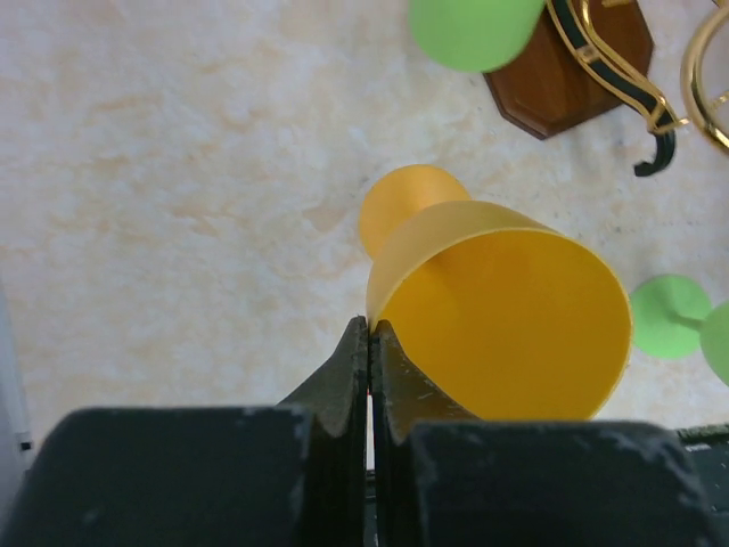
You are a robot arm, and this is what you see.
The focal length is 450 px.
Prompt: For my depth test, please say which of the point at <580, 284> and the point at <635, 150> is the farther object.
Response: the point at <635, 150>

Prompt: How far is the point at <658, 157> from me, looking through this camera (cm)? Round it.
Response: about 32cm

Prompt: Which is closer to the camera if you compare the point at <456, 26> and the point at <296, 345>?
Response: the point at <456, 26>

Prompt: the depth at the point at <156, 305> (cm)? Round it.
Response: about 42cm

